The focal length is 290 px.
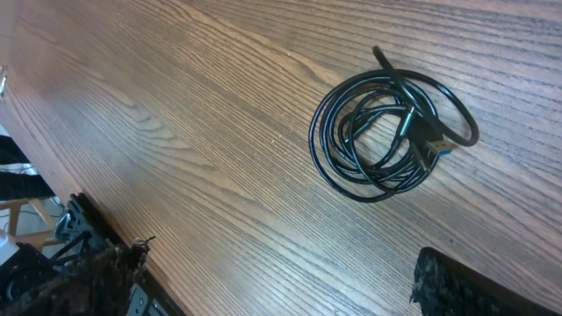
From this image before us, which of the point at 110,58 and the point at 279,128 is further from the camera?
the point at 110,58

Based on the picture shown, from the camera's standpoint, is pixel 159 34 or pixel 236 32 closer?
pixel 236 32

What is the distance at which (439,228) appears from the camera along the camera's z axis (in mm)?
240

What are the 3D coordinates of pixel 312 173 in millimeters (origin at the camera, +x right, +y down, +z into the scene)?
(35, 18, 295)

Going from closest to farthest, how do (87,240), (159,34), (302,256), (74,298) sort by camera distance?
(74,298) < (302,256) < (159,34) < (87,240)

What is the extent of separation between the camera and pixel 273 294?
1.051ft

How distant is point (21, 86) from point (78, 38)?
242 mm

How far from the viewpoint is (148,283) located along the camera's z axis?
0.411 m

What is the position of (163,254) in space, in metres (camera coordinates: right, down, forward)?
(-0.165, 0.141, 0.408)

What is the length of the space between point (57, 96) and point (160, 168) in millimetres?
324

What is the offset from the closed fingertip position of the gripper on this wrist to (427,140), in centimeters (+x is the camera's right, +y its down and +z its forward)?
(11.4, -4.7, 12.1)

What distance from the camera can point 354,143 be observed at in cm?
24.8

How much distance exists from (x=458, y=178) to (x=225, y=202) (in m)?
0.248

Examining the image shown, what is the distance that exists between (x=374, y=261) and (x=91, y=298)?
0.808 ft

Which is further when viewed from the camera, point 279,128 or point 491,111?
point 279,128

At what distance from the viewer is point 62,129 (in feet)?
1.769

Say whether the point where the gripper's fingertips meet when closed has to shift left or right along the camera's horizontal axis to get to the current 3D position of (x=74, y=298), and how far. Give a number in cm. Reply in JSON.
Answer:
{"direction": "left", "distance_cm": 4.8}

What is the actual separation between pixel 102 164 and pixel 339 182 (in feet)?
1.342

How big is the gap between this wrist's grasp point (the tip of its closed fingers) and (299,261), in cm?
22.4

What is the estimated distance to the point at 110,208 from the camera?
0.470m

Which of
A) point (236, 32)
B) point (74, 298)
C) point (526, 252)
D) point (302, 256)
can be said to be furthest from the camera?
point (236, 32)

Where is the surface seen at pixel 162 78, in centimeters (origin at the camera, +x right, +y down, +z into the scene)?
(-16.5, -11.1, 40.2)

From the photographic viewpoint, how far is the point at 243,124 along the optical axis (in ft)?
1.100

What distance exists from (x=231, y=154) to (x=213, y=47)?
0.137 m

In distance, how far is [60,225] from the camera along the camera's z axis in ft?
1.616

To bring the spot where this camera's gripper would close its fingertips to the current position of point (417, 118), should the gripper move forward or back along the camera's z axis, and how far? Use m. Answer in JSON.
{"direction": "forward", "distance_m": 0.130}

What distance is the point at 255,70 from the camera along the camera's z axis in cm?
32.6
